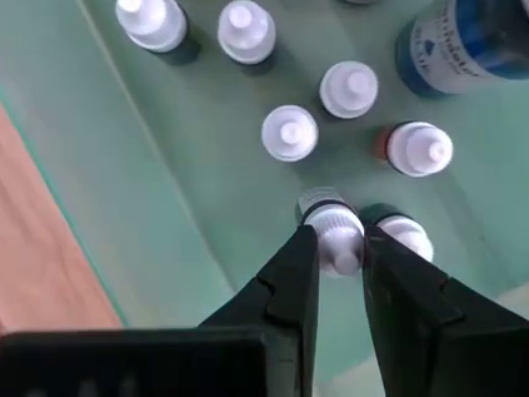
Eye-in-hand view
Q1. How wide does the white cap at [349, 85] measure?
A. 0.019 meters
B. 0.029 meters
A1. A. 0.019 meters

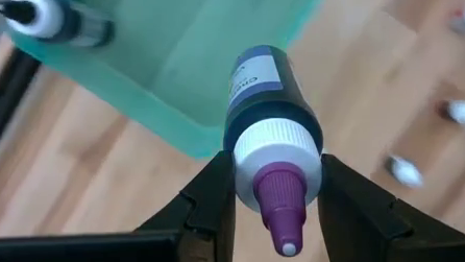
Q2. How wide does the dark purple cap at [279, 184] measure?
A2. 0.011 meters.

